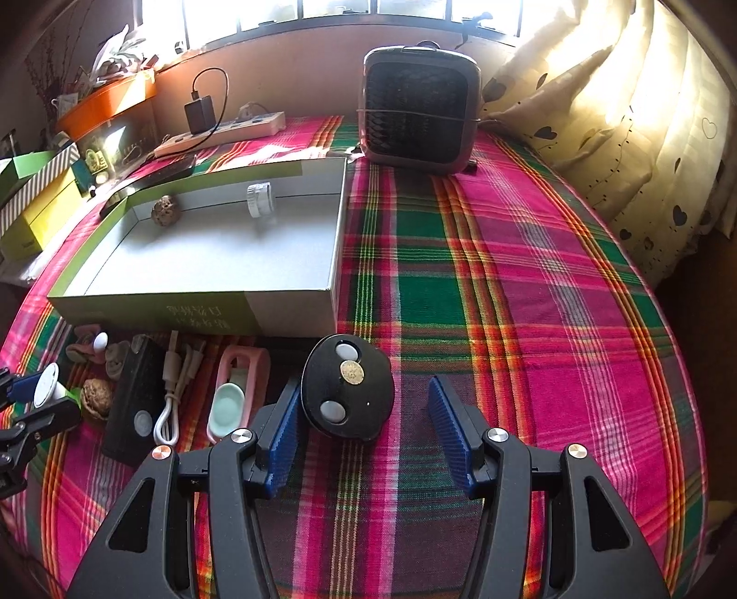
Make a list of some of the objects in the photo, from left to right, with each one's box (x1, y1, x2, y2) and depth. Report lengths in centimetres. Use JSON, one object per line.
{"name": "green white cardboard box", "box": [48, 158, 347, 337], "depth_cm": 18.4}
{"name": "white usb cable", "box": [153, 331, 205, 446], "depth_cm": 11.5}
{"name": "white power strip", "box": [154, 112, 286, 158], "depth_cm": 35.2}
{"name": "black power adapter", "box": [184, 90, 217, 135], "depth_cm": 33.7}
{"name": "pink plastic holder", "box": [207, 345, 270, 443], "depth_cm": 9.8}
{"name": "white plastic cap", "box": [246, 182, 274, 218], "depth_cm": 19.1}
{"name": "black round device", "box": [301, 335, 394, 441], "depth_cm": 10.4}
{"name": "black portable heater", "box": [359, 42, 481, 175], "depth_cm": 20.5}

